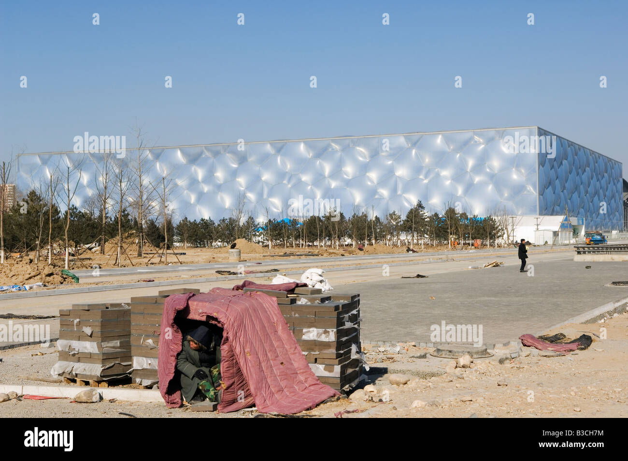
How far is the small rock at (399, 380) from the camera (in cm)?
728.9
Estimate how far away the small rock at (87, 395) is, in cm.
679.3
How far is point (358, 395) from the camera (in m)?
6.703
